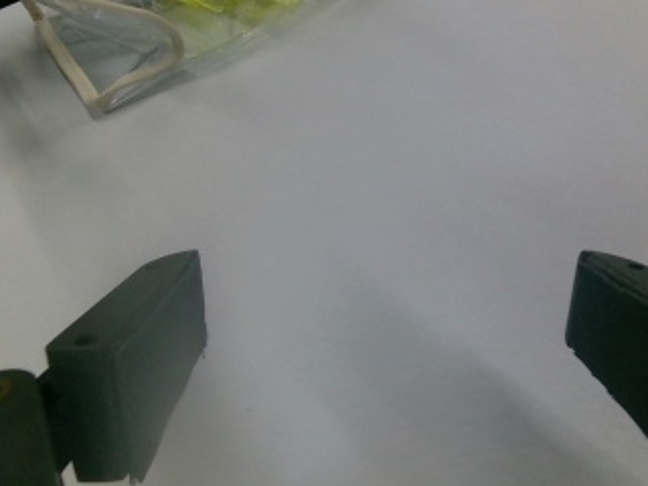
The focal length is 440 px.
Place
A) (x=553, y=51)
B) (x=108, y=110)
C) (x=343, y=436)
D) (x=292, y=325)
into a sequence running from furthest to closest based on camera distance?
1. (x=108, y=110)
2. (x=553, y=51)
3. (x=292, y=325)
4. (x=343, y=436)

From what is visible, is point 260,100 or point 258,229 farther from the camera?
point 260,100

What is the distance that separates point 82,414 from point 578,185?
0.180 meters

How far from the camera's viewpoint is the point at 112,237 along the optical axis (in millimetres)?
214

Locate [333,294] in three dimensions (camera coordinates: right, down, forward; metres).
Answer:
(0.004, 0.020, 0.167)

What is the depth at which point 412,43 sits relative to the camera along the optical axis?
0.258 meters

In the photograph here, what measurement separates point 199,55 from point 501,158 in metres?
0.213

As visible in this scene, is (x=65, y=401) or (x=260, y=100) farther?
(x=260, y=100)

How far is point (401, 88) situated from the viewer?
0.771 ft

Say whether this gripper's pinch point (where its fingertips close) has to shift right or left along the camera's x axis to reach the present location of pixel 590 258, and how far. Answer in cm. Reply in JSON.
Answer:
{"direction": "right", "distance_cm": 4.1}

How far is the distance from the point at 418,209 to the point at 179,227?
0.360 feet

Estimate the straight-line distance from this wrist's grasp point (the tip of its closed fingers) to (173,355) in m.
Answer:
0.054

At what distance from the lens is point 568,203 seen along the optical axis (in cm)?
16.7

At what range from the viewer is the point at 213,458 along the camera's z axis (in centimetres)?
14.1

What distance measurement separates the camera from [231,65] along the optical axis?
0.948ft

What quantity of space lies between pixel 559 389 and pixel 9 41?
1.616ft

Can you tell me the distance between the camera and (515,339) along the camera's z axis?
0.141 meters

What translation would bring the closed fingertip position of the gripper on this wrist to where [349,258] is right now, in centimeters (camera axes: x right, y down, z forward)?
(-0.4, 0.0, 6.3)

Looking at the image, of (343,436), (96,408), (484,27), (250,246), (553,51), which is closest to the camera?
(96,408)

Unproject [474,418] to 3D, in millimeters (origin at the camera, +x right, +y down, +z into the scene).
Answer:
(45, 53, 130)

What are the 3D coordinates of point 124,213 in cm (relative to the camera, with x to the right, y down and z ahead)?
(-9.8, -1.5, 22.2)

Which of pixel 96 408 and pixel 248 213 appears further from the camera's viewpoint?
pixel 248 213

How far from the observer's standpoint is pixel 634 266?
8.5 cm

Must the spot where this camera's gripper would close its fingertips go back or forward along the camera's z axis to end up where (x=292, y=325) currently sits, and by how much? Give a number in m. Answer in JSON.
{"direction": "forward", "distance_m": 0.051}

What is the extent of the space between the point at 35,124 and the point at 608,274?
0.338 metres

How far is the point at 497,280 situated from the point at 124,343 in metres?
0.127

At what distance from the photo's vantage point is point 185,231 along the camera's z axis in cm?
20.5
